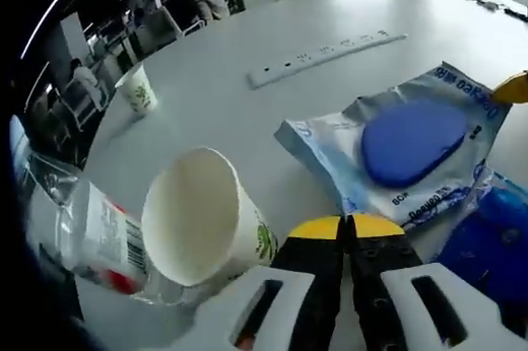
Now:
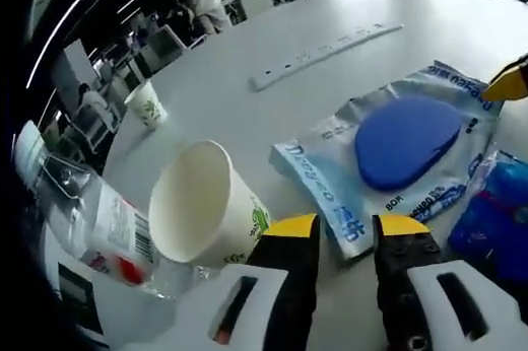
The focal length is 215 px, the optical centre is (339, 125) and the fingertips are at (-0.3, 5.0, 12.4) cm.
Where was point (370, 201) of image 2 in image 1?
[376, 195]
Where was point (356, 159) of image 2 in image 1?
[363, 156]
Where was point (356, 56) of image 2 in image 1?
[359, 61]
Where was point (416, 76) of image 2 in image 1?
[424, 79]
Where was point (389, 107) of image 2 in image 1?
[396, 109]
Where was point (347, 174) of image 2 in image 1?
[353, 168]
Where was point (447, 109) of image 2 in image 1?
[453, 113]
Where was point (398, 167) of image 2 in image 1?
[405, 165]
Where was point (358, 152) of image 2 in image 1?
[365, 149]
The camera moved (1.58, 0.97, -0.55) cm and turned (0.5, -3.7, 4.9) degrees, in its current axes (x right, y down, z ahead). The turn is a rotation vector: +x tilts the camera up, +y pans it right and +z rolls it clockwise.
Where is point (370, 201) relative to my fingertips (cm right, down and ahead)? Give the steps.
Same point in image 1: (376, 195)
Lens distortion: too large to triangulate
Estimated depth ≈ 14.7 cm
Right of the camera ≈ 2.2 cm
Down from the camera ≈ 5.5 cm
From the fingertips = (right, down, depth) − fingertips = (2.2, 5.5, 14.7) − (-0.3, 5.0, 12.4) = (2.5, 0.5, 2.3) cm
If I closed now, would that point be between the fingertips? no
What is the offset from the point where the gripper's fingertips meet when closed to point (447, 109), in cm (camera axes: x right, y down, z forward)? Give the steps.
Same point in image 1: (453, 113)
Lens distortion: large, but it has little effect on this depth
With the camera's turn undone = (453, 113) rotated by (-0.5, 3.7, -4.9) degrees = (470, 104)
Parallax in x = 470 − 447 = 23 px
Pixels from centre = 470 − 339 = 131 px
Depth = (focal length × move right − pixels from centre × move ahead) / parallax = (215 × 1.58 − 131 × (-0.55)) / 23 = (339.7 − (-72.05)) / 23 = 411.75 / 23 = 17.9 cm
Right of the camera ≈ 9.9 cm
Down from the camera ≈ -1.5 cm
From the fingertips = (right, down, depth) − fingertips = (9.9, -1.5, 17.9) − (-0.3, 5.0, 12.4) = (10.2, -6.5, 5.5) cm
If I closed now, would that point be between the fingertips? no
